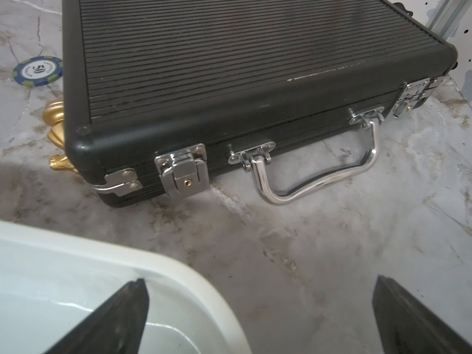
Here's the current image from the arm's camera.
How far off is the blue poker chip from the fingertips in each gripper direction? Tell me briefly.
The fingertips need to go 205mm to the left, 53mm up and 166mm forward.
